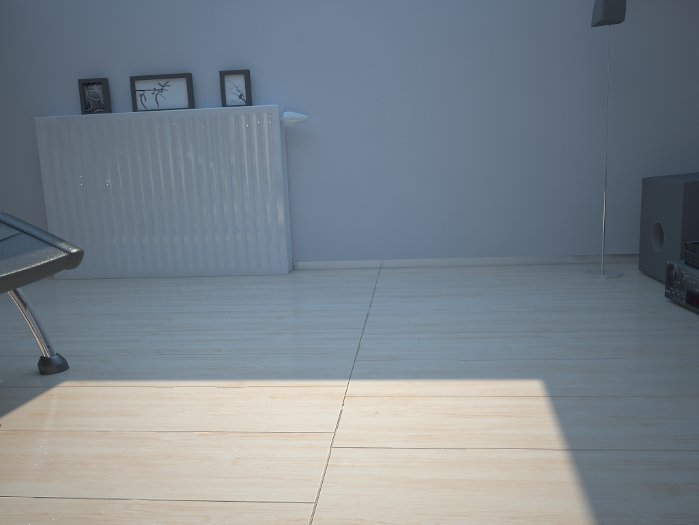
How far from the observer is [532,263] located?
9.59 ft

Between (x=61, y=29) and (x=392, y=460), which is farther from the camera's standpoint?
(x=61, y=29)

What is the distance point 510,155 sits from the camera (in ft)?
9.33

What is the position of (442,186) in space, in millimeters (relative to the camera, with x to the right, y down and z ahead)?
(446, -365, 2900)

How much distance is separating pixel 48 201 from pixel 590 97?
2.63 m

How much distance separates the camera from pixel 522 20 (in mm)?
2738

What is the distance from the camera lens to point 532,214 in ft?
9.46

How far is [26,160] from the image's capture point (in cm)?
309

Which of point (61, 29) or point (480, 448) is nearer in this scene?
point (480, 448)

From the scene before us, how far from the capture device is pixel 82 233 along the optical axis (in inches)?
118

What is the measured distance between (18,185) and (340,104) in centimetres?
171

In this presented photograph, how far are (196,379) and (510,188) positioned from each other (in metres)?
1.87

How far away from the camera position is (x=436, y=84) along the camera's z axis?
282 centimetres

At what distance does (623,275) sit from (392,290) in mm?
1001

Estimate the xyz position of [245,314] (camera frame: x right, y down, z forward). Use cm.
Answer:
(-38, 19, 220)

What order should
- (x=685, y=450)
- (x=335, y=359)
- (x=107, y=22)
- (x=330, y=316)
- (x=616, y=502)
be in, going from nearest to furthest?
(x=616, y=502) < (x=685, y=450) < (x=335, y=359) < (x=330, y=316) < (x=107, y=22)

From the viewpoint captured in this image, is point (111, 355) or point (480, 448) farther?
point (111, 355)

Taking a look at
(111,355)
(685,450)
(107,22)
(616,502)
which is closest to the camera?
(616,502)

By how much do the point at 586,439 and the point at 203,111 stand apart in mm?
2281

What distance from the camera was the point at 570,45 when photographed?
2.74m

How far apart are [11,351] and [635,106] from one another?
269cm

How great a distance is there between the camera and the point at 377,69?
284 centimetres

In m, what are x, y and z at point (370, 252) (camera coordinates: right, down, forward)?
(0.10, -0.05, 2.99)
